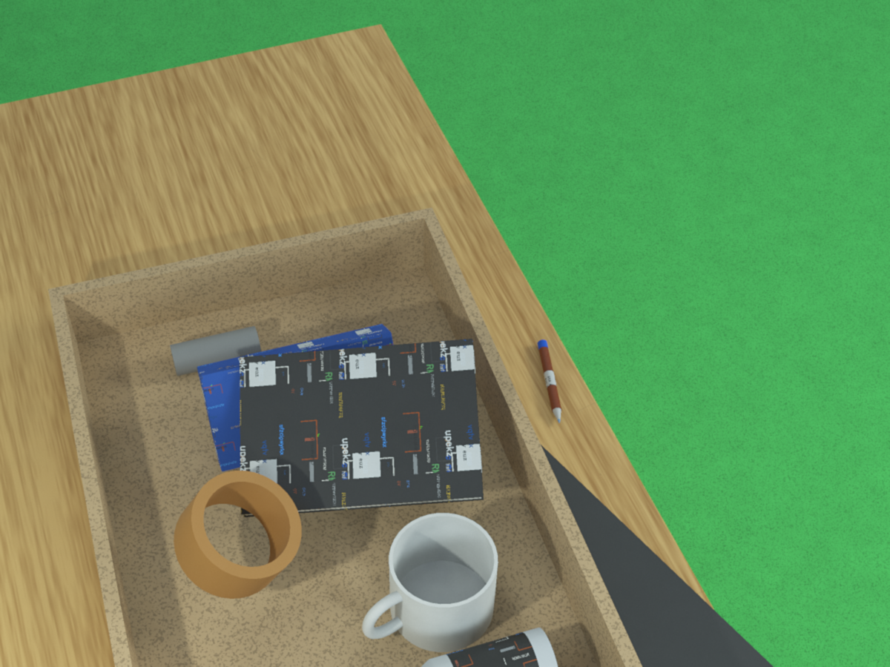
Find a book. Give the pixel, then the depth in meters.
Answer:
(364, 425), 1.185 meters

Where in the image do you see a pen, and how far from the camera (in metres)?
[549, 379], 1.333 metres

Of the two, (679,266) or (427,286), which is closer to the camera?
(427,286)

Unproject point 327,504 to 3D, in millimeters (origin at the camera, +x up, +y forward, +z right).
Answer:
(-151, 1165, -104)

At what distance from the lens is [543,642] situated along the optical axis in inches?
42.84

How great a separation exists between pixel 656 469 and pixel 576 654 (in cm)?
127.3

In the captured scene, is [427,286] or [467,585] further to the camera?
[427,286]

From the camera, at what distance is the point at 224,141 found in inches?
61.98

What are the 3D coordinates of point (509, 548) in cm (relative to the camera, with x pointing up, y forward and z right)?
(-19.7, 121.0, 5.9)

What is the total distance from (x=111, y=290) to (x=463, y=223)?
400mm

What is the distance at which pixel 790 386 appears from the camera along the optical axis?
8.261 ft

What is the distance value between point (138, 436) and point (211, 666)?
261 mm

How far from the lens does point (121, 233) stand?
147.1 centimetres

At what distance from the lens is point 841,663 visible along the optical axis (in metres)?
2.14

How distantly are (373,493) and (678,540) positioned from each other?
4.059 feet

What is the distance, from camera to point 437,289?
140.4 cm

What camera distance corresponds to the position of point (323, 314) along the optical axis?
4.570 feet

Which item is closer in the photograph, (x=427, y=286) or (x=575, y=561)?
(x=575, y=561)

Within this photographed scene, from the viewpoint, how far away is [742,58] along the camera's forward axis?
317.7cm
